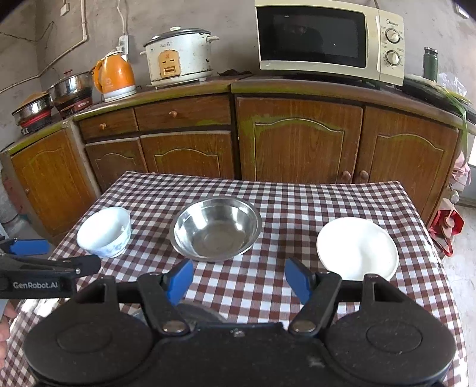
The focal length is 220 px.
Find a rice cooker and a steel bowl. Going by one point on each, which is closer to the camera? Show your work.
Rice cooker: pixel (178, 57), depth ≈ 64.2 cm
Steel bowl: pixel (216, 229), depth ≈ 45.3 cm
Depths: 45.3 < 64.2
Closer to the camera: steel bowl
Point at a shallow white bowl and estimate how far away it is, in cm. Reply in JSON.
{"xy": [357, 249], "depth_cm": 36.7}
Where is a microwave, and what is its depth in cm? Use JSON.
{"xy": [327, 39], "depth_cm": 46.1}
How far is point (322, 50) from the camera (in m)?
0.490
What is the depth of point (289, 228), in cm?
44.1
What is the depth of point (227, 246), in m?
0.416
